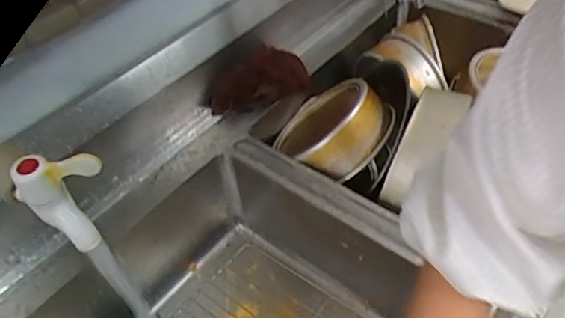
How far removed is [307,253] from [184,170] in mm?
267

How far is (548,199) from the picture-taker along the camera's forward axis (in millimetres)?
292

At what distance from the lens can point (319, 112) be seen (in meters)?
0.864

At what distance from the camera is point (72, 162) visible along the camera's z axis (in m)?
0.346

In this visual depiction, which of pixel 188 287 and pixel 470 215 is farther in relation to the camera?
pixel 188 287

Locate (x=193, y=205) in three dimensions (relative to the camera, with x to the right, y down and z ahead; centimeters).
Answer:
(-14.0, 7.3, 77.0)

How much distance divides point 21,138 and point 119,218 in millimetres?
158

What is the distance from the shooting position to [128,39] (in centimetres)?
71.1

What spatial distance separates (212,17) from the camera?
754mm

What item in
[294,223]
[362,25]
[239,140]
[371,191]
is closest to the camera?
[371,191]

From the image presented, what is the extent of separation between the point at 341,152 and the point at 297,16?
0.997 ft

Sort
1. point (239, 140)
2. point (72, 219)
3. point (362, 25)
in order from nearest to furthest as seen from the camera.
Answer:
1. point (72, 219)
2. point (239, 140)
3. point (362, 25)

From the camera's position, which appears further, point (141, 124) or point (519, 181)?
point (141, 124)

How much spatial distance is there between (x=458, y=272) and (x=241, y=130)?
50.0 cm

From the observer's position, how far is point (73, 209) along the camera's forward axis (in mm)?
371

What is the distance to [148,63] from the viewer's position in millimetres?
693

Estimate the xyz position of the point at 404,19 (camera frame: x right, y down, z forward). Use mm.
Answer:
(252, -288, 993)

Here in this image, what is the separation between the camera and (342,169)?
709mm

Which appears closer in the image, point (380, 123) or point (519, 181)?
point (519, 181)

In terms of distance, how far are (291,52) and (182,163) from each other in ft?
1.019

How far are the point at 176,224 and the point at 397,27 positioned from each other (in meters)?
0.563

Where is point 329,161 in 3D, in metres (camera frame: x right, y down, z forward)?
(0.068, 0.004, 0.704)

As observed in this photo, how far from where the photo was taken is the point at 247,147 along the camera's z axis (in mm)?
746
